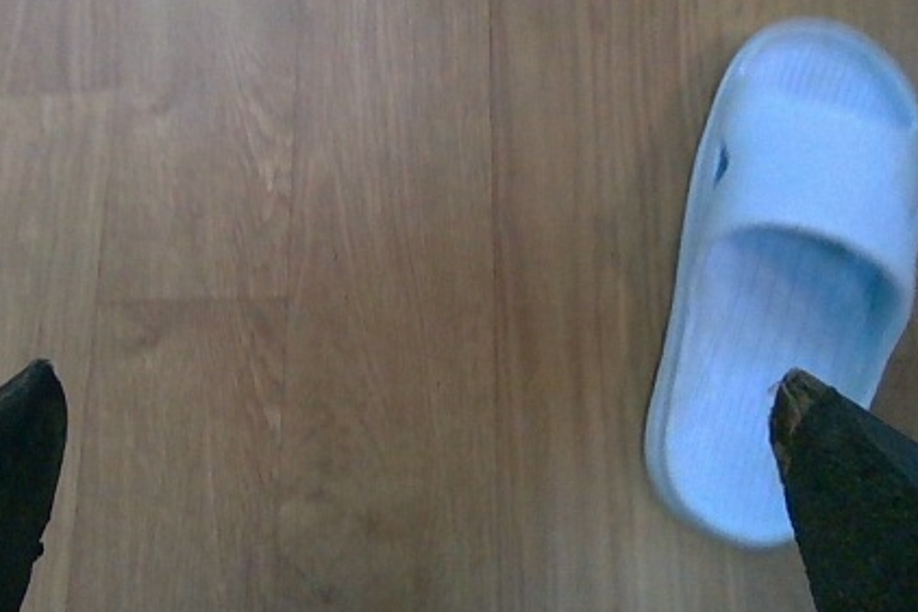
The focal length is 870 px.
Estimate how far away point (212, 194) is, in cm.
47.9
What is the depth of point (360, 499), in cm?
42.0
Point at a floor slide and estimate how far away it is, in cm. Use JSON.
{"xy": [801, 264], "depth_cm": 39.2}
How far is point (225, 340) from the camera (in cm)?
45.5
